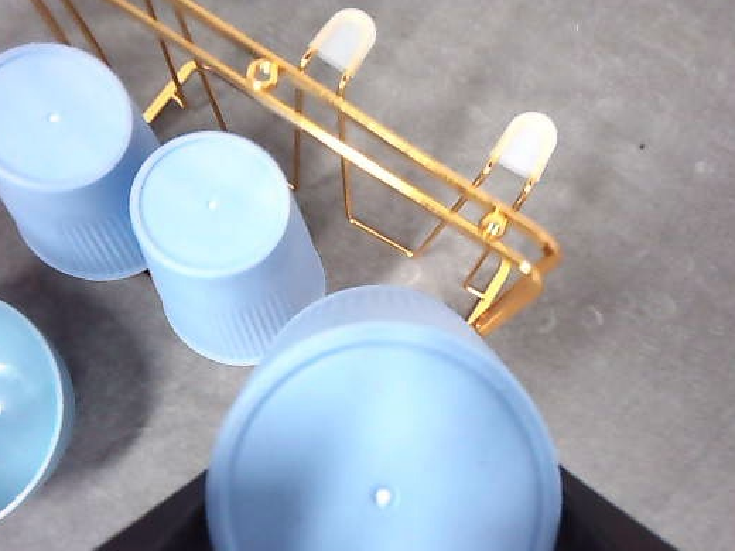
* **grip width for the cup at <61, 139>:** 62 mm
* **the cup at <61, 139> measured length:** 107 mm
